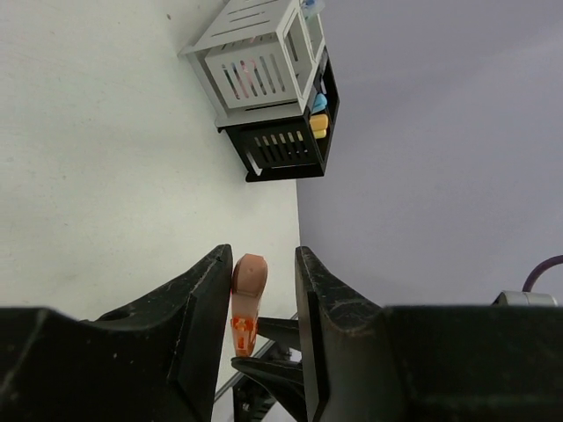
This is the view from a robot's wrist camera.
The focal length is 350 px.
Okay, the spot at pixel (522, 77) versus the spot at pixel (315, 309): which one's closer to the camera?
The spot at pixel (315, 309)
What distance is the spot at pixel (352, 104) from the camera at?
763 mm
Okay, the spot at pixel (211, 193) versus the spot at pixel (58, 48): which one's closer to the camera?
The spot at pixel (58, 48)
Of the spot at pixel (76, 299) and the spot at pixel (179, 322), which sits deeper in the scene?
The spot at pixel (76, 299)
